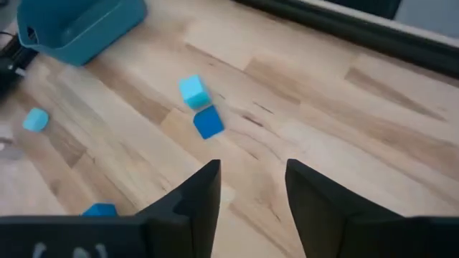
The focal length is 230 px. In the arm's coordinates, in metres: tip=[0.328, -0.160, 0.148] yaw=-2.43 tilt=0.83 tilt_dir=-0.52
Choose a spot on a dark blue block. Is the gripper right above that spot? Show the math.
Dark blue block: at (208, 121)
Going straight down, the gripper lands at: (293, 205)
Offset right in the picture: about -0.093 m
Offset up in the picture: about 0.102 m
Picture right, in the arm's axes = (cos(yaw), sin(yaw)) = (cos(-2.43), sin(-2.43)) = (-0.757, -0.653)
Picture up, in the arm's axes = (-sin(yaw), cos(yaw)) = (0.653, -0.757)
Move = offset right * picture right + offset up * picture up = -0.093 * (-0.757, -0.653) + 0.102 * (0.653, -0.757) = (0.137, -0.016) m
New position = tip + move = (0.328, -0.160) + (0.137, -0.016) = (0.465, -0.176) m
Length of the move = sqrt(0.137^2 + (-0.016)^2) = 0.138 m
Lined up (within 0.02 m)? 0.138 >= 0.02, so no
